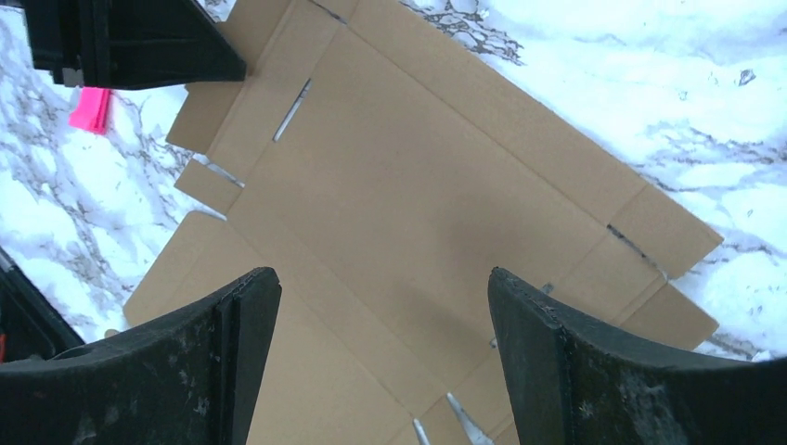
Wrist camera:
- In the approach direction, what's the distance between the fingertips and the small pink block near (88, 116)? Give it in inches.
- 8.0 in
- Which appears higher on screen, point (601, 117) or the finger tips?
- Point (601, 117)
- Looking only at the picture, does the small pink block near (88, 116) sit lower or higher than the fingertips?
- Higher
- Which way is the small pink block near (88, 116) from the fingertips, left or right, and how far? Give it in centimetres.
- Left by 25.1 cm
